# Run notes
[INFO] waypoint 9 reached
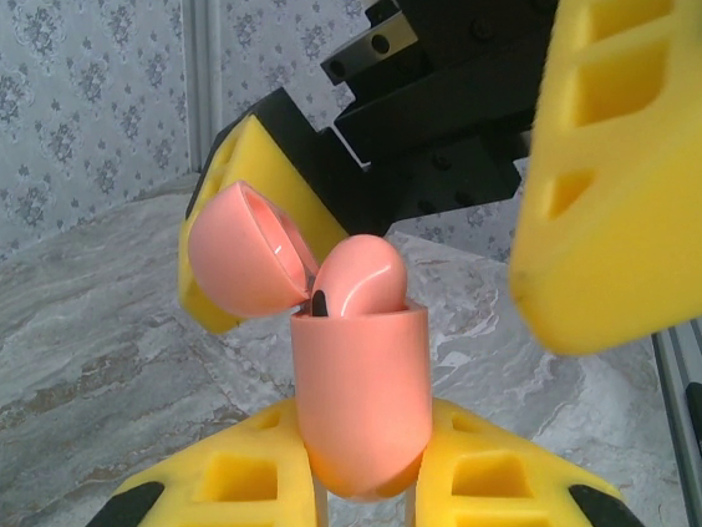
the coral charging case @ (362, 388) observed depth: 2.7 inches
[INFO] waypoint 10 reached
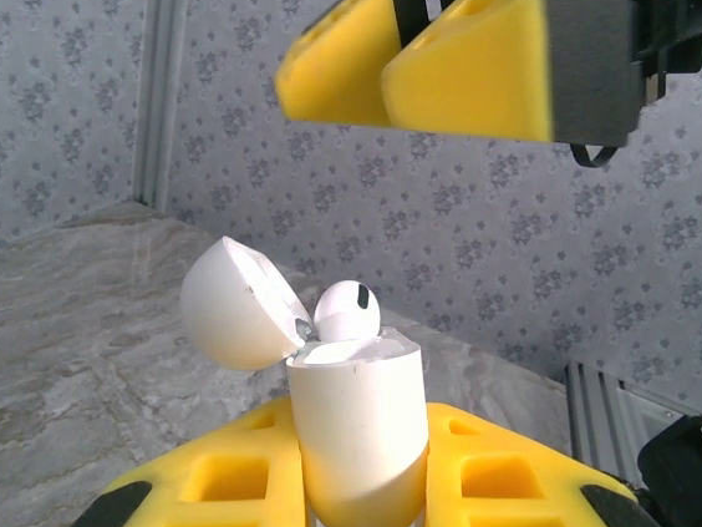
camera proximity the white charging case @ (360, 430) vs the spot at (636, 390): the white charging case @ (360, 430)
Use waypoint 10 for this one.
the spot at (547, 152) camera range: 24.6 inches
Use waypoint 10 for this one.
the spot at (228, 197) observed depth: 31.7 inches
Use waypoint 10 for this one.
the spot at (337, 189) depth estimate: 29.1 inches
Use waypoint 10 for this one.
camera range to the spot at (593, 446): 22.1 inches
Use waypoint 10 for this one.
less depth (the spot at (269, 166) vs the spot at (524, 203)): the spot at (524, 203)
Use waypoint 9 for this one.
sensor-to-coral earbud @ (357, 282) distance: 2.9 inches
